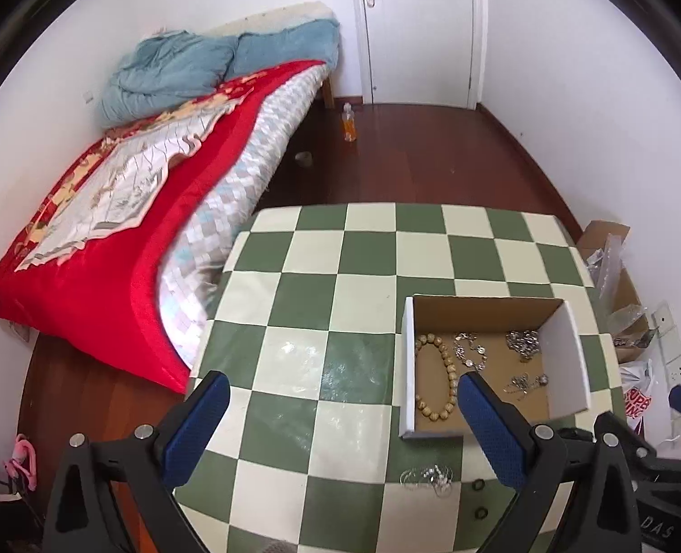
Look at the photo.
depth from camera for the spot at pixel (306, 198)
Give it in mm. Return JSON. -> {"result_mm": 1194}
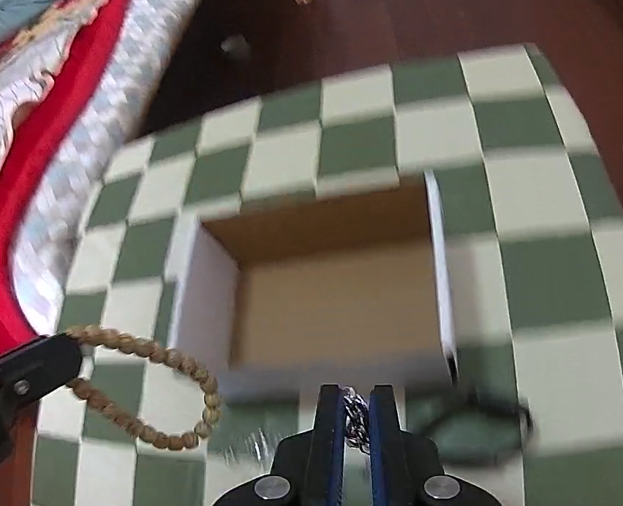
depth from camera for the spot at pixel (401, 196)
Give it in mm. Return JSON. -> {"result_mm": 303}
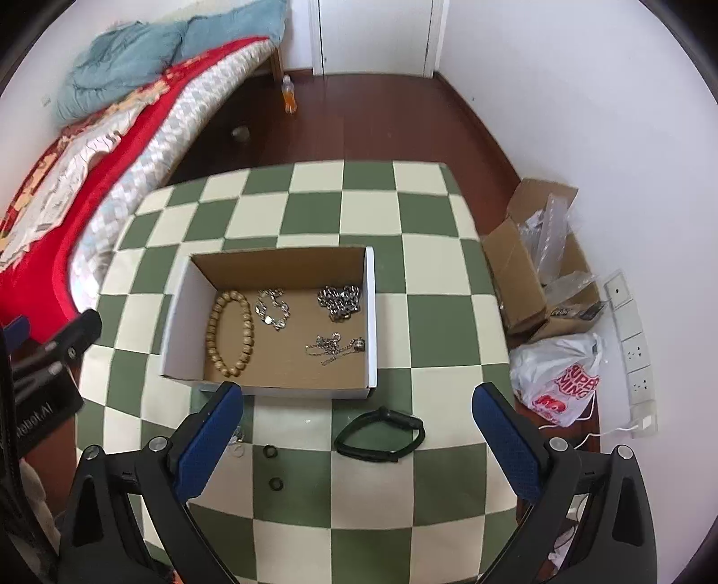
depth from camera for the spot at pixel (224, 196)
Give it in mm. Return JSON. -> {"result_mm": 363}
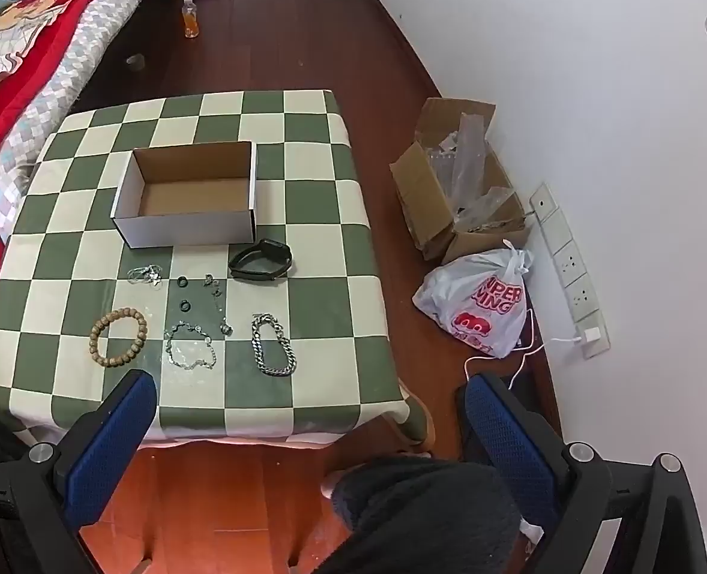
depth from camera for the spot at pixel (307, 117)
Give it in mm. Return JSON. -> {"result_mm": 593}
